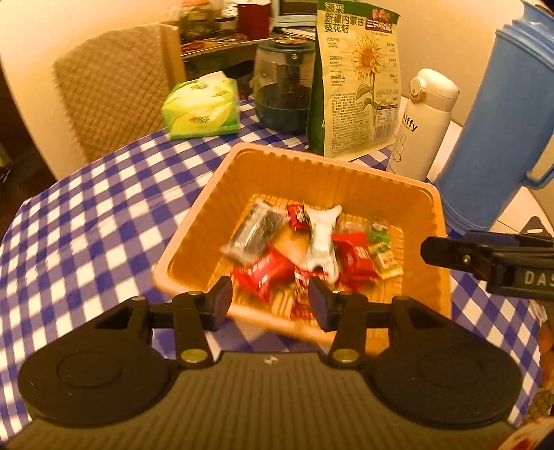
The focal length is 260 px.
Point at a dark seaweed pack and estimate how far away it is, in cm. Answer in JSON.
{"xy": [255, 232], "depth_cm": 29.2}
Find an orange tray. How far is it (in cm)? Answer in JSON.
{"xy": [242, 180], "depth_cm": 33.3}
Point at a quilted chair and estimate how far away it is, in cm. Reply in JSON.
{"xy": [111, 87], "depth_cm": 72.7}
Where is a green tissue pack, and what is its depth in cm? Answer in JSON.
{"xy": [201, 109], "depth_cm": 40.4}
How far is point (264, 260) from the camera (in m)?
0.261
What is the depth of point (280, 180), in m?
0.338
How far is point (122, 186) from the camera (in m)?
0.377
